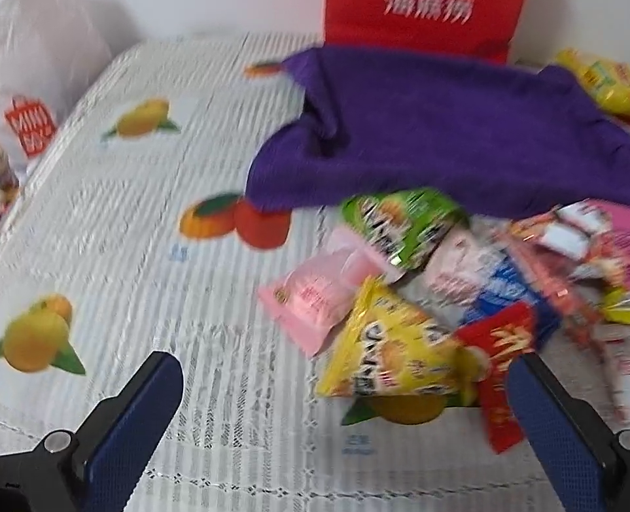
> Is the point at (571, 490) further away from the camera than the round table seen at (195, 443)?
nope
